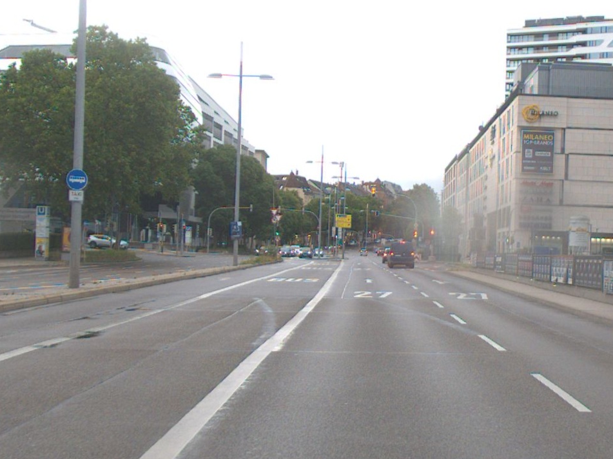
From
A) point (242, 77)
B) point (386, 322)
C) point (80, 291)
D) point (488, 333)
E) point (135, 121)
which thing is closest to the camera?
point (488, 333)

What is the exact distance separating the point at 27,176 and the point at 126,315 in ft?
182

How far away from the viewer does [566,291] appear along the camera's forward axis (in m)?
34.3

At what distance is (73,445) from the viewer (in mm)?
8368

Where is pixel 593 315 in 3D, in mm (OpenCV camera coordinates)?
(6680, 1904, 23751)

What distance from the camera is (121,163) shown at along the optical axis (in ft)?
255

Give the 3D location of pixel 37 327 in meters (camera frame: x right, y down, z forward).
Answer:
(-5.03, 1.76, 20.11)

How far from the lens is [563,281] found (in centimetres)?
3431

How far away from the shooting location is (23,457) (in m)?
7.89

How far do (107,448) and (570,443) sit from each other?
366 cm

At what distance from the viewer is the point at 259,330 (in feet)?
65.2

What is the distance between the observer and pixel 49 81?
7911 cm

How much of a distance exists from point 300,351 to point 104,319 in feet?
27.0

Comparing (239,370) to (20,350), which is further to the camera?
(20,350)

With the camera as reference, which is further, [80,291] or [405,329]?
[80,291]

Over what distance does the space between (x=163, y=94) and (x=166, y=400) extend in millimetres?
69471

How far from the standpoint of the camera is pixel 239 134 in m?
71.5

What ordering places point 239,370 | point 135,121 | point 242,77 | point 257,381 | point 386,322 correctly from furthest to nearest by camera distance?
point 135,121 > point 242,77 > point 386,322 > point 239,370 > point 257,381

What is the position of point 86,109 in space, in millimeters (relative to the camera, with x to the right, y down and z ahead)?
(-15344, -8054, 75054)

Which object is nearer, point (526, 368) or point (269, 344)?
point (526, 368)

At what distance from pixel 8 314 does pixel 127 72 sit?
58.6m

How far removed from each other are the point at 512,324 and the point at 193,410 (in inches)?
529

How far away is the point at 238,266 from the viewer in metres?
71.6
